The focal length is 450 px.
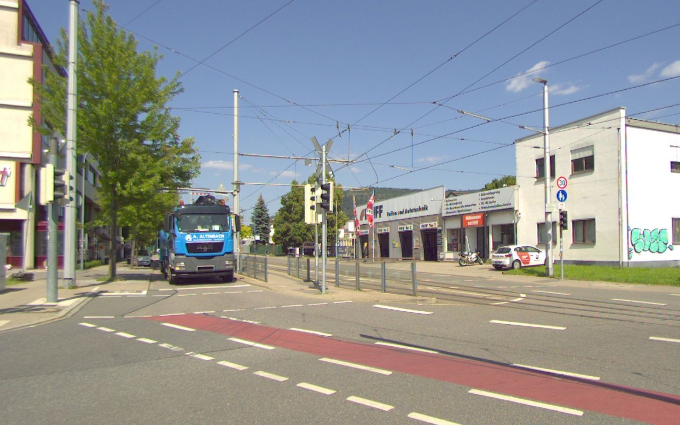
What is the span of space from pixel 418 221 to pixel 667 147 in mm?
21614

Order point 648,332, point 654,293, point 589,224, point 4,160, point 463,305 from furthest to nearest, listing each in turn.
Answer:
point 4,160 → point 589,224 → point 654,293 → point 463,305 → point 648,332

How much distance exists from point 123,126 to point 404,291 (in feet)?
46.5

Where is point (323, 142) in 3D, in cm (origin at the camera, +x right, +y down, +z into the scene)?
(-50, -207, 1425)

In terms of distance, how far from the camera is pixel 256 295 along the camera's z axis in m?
12.3

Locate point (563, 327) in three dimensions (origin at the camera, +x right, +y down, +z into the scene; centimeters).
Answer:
(392, 194, 779)

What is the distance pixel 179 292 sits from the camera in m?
13.1

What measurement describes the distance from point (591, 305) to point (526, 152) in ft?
76.6

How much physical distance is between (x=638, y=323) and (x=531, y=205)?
2449 centimetres

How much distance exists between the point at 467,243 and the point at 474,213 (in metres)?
3.13

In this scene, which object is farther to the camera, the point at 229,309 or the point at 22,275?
the point at 22,275

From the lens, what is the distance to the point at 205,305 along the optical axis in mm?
10556

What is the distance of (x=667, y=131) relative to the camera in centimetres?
2757

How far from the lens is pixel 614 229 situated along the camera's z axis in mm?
25571

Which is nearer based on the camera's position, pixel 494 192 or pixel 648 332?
pixel 648 332

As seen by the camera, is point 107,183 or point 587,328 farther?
point 107,183

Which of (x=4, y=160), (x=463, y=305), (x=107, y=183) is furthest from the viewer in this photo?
(x=4, y=160)

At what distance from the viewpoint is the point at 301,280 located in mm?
17449

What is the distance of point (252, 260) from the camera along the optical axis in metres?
19.4

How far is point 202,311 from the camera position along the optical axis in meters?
9.52

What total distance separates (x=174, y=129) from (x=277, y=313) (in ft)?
41.0

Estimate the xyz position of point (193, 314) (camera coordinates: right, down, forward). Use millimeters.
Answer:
(-2950, 1978, 9112)

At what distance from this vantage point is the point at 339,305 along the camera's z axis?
33.8ft
